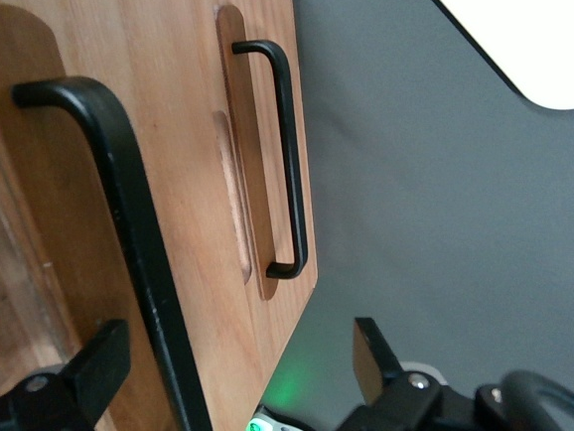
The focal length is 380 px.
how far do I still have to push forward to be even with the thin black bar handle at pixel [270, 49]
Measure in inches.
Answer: Roughly 3.4in.
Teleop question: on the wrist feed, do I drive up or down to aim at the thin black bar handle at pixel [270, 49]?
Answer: Up.
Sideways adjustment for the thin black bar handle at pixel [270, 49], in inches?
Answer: 0.6in right.
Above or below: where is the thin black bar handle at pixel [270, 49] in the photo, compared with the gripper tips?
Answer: Above.
